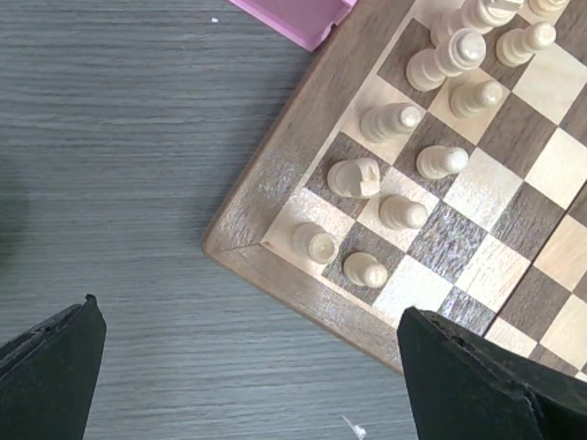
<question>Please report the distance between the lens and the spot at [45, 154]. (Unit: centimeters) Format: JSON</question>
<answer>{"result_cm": 24.9}</answer>
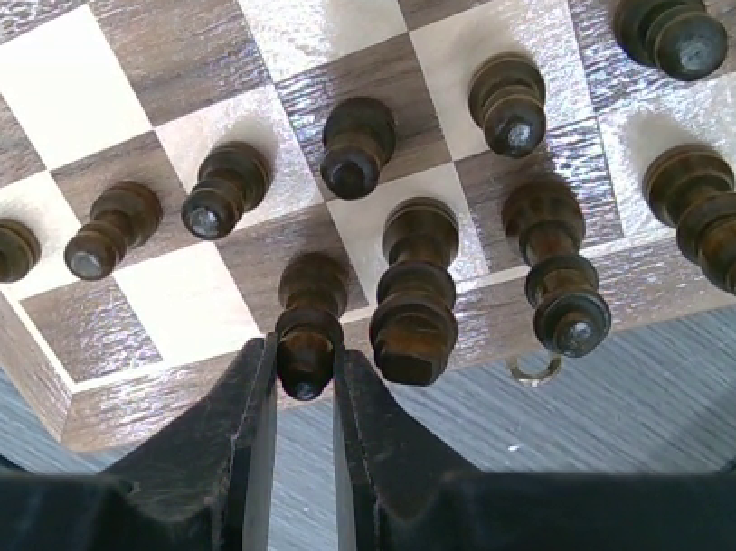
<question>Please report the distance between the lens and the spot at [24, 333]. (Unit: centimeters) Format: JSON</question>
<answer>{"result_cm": 19.2}</answer>
